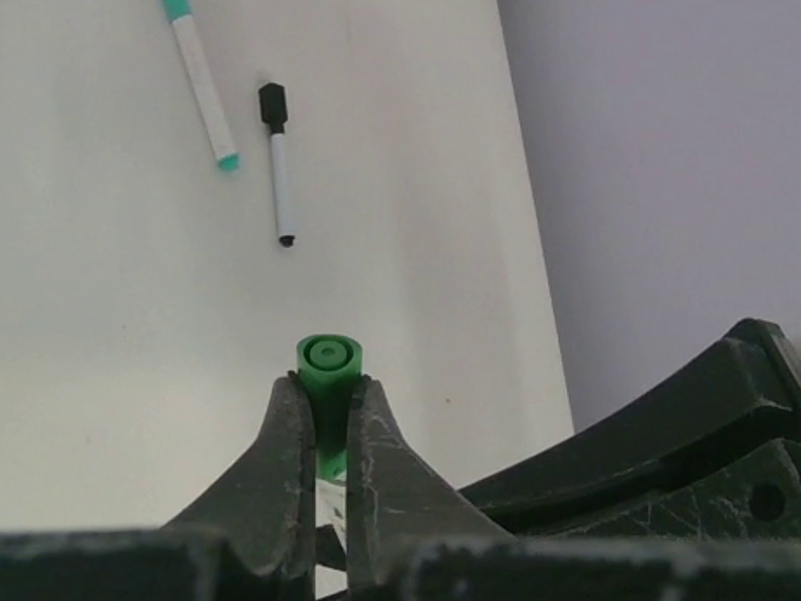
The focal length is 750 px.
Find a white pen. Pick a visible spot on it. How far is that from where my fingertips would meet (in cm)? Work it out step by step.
Where the fingertips would meet: at (337, 399), depth ≈ 14.9 cm
White pen: at (273, 92), depth ≈ 47.1 cm
Forward = object depth - fingertip depth = 47.1 - 14.9 = 32.2 cm
Right of the fingertips ≈ -4.4 cm
Down from the fingertips ≈ -15.6 cm
Distance = √(forward² + right² + down²) = √(32.2² + (-4.4)² + (-15.6)²) = 36.0 cm
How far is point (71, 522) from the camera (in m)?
0.33
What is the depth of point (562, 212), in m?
0.72
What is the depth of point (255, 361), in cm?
42.0
